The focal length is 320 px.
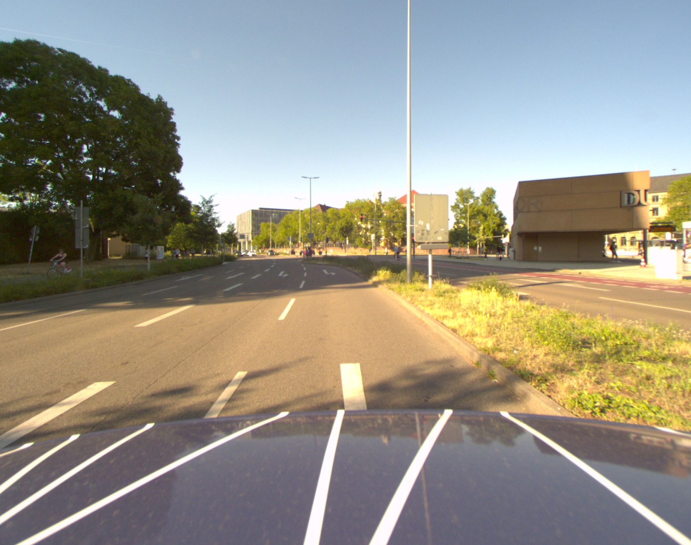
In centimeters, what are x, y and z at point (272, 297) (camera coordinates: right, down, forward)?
(-264, 86, 1150)

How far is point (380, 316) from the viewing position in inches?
308

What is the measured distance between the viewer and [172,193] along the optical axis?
2976cm

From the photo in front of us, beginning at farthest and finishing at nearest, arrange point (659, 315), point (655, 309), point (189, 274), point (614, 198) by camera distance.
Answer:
point (614, 198) → point (189, 274) → point (655, 309) → point (659, 315)

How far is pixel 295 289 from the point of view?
1346 centimetres

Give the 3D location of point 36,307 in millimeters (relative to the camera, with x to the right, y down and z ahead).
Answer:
(-10479, 1162, 10712)

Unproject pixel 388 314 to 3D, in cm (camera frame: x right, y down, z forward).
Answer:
(106, 104, 805)

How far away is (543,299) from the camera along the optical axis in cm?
1050

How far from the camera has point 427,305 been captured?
8.41m

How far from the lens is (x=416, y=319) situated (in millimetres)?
6983

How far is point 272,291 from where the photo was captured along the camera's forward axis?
1304 centimetres

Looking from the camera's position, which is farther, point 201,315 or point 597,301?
point 597,301

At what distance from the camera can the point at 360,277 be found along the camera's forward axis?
688 inches

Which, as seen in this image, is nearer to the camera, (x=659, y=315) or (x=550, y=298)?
(x=659, y=315)

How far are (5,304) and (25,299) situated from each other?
20.5 inches

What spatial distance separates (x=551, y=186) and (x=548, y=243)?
6149 millimetres

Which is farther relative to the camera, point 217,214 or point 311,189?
point 311,189

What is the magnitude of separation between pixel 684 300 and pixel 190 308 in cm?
1498

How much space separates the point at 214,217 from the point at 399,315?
93.4ft

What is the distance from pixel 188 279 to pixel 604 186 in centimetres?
3308

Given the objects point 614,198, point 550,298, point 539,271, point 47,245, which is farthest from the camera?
point 47,245

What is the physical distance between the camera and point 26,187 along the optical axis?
3041 cm

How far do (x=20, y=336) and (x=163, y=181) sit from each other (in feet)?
81.9
